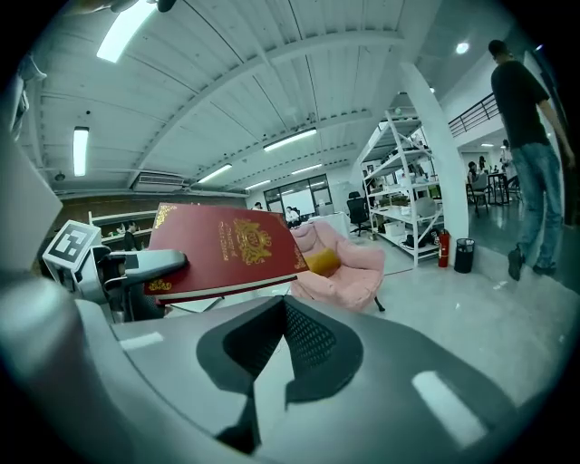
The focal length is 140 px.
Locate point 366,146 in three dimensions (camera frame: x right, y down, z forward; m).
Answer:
(2.792, -2.985, 4.090)

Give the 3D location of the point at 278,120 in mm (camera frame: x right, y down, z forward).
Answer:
(-209, -2180, 2324)

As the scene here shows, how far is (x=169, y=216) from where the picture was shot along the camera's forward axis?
0.181 m

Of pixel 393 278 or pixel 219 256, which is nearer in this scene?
pixel 219 256

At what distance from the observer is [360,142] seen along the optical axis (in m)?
3.834

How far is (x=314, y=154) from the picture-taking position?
14.756 feet

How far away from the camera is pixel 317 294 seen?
0.707m

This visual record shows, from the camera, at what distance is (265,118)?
216.5cm

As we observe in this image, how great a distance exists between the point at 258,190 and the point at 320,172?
8.515 ft

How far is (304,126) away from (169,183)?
376.9 cm

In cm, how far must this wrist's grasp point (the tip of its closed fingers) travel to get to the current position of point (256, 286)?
11.7

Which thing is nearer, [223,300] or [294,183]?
[223,300]

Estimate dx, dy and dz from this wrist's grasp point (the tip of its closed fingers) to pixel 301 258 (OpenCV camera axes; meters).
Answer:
(0.033, 0.009, 0.175)

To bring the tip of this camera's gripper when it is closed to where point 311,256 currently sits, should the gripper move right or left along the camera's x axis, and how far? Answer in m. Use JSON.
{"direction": "right", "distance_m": 0.178}

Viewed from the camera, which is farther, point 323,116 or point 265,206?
point 265,206

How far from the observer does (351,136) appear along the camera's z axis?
3387 mm

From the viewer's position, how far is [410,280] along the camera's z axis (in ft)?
3.836

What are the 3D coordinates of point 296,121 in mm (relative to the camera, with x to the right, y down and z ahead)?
(146, -2027, 2188)

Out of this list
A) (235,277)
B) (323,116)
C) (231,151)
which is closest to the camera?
(235,277)

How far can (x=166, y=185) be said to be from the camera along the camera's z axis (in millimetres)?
2876

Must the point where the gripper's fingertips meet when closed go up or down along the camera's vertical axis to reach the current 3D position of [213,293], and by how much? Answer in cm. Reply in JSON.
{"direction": "down", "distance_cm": 3.6}

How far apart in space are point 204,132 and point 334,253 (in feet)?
9.873

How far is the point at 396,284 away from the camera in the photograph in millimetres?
1215

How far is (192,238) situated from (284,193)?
5371mm

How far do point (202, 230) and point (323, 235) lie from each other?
115.1 centimetres

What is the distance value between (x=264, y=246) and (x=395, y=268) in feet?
6.504

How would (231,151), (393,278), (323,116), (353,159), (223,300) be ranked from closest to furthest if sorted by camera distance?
1. (393,278)
2. (223,300)
3. (323,116)
4. (231,151)
5. (353,159)
